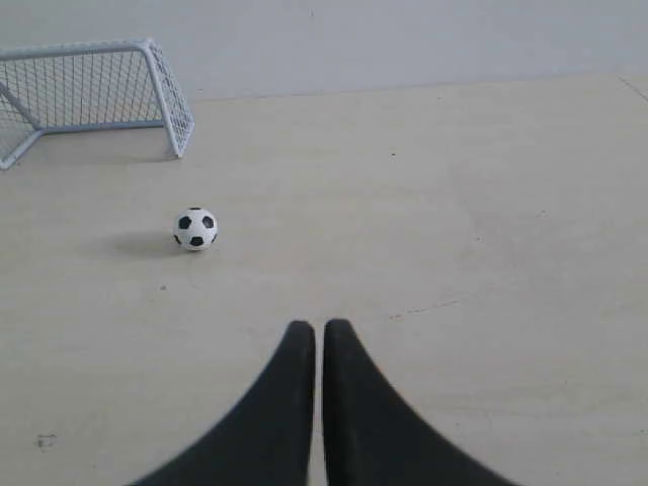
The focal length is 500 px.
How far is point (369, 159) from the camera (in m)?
0.524
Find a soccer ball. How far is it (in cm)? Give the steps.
Location: (196, 228)
Opposite edges: (173, 229), (217, 229)
Size in pixels = 217 - 173 = 44 px
Physical size ≈ 3.4 cm
Distance = focal length × physical size / size in pixels = 500 × 3.4 / 44 = 38.6 cm
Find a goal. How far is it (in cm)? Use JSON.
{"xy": [68, 88], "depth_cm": 62.2}
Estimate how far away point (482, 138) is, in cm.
54.2
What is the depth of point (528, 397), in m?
0.293
